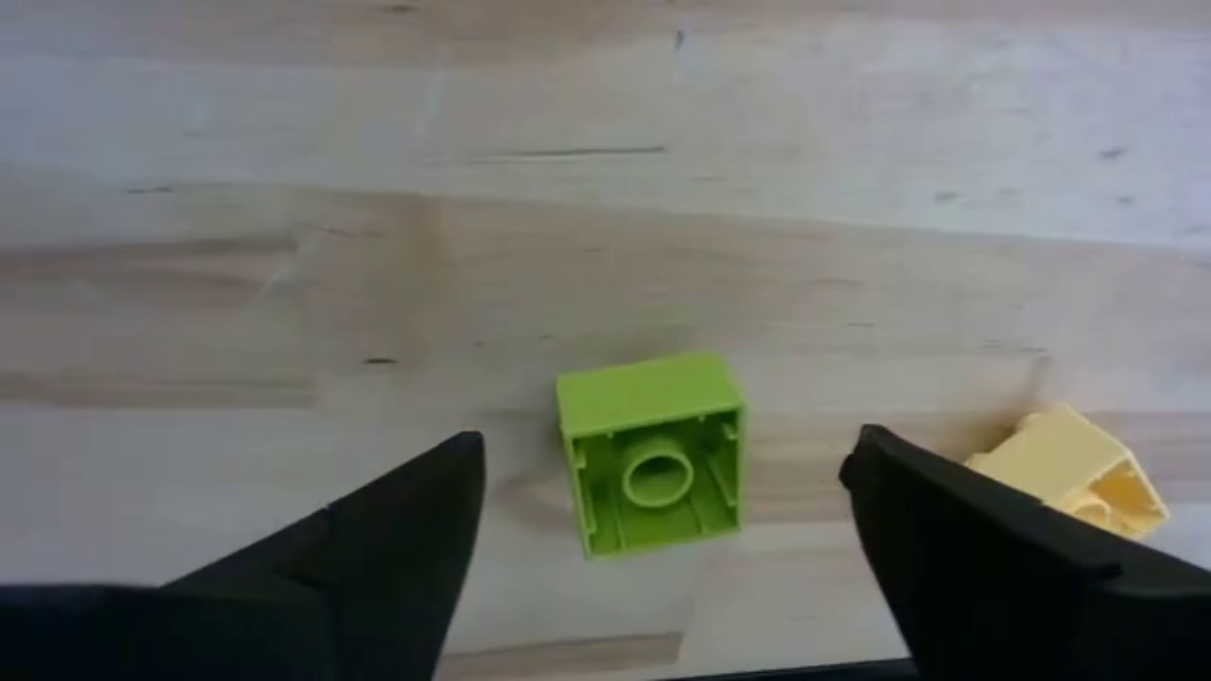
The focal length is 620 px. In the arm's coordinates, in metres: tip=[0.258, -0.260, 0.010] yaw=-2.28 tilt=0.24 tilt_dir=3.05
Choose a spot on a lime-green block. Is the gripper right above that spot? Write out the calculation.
Lime-green block: at (653, 454)
Going straight down, the gripper lands at: (667, 451)
Error right in the image ≈ -0.003 m
Error up in the image ≈ 0.001 m
Image right, in the arm's axes = (cos(yaw), sin(yaw)) = (cos(-2.28), sin(-2.28)) = (-0.651, -0.759)
Image up, in the arm's axes = (-sin(yaw), cos(yaw)) = (0.759, -0.651)
Move = error right × image right + error up × image up = -0.003 × (-0.651, -0.759) + 0.001 × (0.759, -0.651) = (0.003, 0.002) m
New position = tip + move = (0.258, -0.260) + (0.003, 0.002) = (0.261, -0.258) m
Length of the move = √(0.003² + 0.002²) = 0.004 m
Lined up (within 0.02 m)? 0.004 < 0.02, so yes
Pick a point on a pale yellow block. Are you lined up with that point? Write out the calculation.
Pale yellow block: at (1070, 477)
Going straight down, the gripper lands at: (667, 451)
Error right in the image ≈ 0.090 m
Error up in the image ≈ -0.020 m
Image right, in the arm's axes = (cos(yaw), sin(yaw)) = (cos(-2.28), sin(-2.28)) = (-0.651, -0.759)
Image up, in the arm's axes = (-sin(yaw), cos(yaw)) = (0.759, -0.651)
Move = error right × image right + error up × image up = 0.090 × (-0.651, -0.759) + (-0.020) × (0.759, -0.651) = (-0.074, -0.055) m
New position = tip + move = (0.258, -0.260) + (-0.074, -0.055) = (0.184, -0.315) m
Length of the move = √((-0.074)² + (-0.055)²) = 0.092 m
Lined up (within 0.02 m)? 0.092 ≥ 0.02, so no
